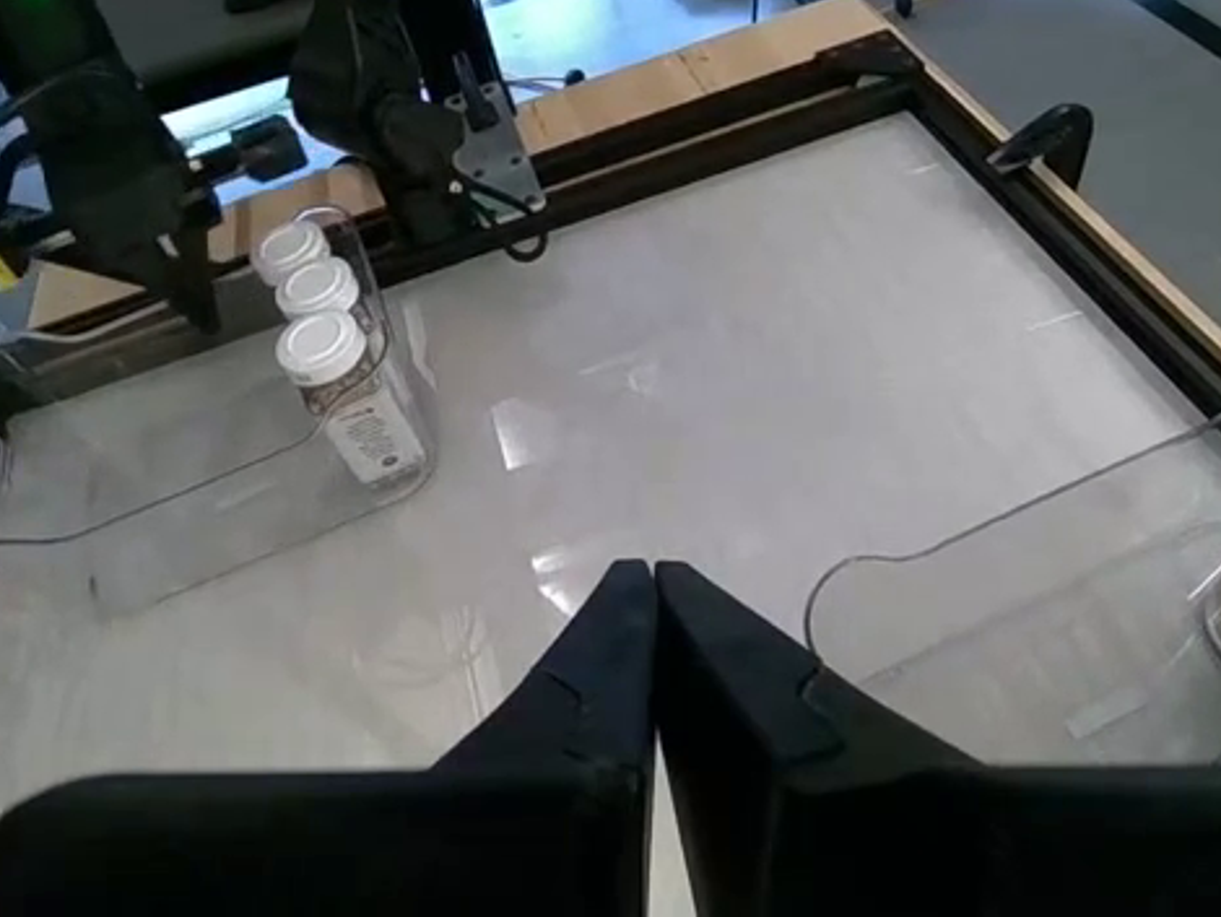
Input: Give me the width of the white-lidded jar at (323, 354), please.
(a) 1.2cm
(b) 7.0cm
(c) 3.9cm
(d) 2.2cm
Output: (c) 3.9cm
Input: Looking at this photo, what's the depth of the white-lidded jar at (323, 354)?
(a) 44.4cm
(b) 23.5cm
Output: (a) 44.4cm
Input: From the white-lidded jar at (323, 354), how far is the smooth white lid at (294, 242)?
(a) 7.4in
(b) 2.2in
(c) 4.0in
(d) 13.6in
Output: (c) 4.0in
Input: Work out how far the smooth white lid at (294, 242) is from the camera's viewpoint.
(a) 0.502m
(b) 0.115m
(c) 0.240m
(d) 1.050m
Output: (a) 0.502m
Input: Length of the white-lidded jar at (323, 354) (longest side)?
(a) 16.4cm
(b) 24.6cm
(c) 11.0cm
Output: (c) 11.0cm
